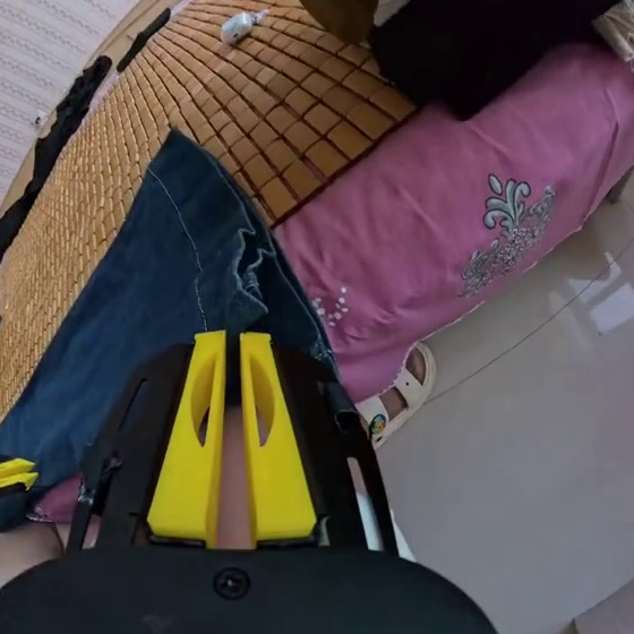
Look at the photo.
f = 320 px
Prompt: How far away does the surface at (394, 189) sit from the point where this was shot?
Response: Somewhere near 291 millimeters.

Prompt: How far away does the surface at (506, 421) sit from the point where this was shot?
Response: Somewhere near 827 millimeters.

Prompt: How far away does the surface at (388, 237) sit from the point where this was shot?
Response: Somewhere near 296 millimeters.

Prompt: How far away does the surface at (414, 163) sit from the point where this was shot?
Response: Somewhere near 286 millimeters.

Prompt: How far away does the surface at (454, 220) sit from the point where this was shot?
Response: Somewhere near 289 millimeters.

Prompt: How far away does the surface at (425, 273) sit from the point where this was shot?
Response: Somewhere near 309 millimeters.

